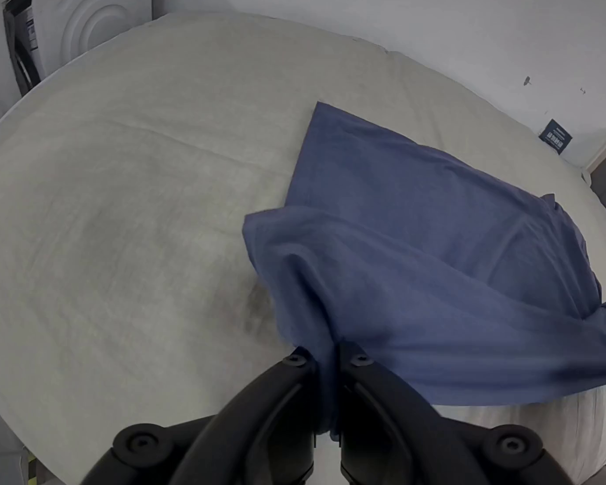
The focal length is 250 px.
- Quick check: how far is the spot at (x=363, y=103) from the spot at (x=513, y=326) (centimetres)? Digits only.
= 38.9
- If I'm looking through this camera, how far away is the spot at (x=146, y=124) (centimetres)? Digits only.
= 25.6
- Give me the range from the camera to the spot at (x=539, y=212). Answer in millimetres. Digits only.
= 302
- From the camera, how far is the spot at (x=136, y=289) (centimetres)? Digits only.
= 17.0
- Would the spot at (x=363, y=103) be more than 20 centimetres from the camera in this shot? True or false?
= true
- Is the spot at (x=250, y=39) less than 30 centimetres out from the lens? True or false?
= false
